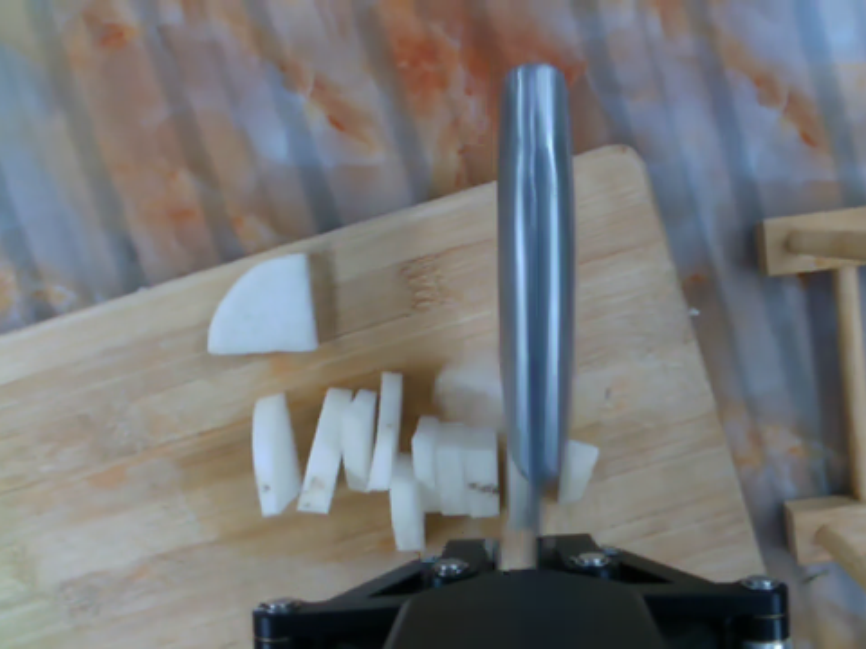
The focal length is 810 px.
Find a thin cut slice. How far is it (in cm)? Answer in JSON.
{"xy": [262, 323], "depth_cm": 30.1}
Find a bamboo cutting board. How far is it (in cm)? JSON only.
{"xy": [114, 548], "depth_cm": 31.7}
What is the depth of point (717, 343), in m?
0.325
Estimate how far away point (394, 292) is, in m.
0.307
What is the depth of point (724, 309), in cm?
32.4
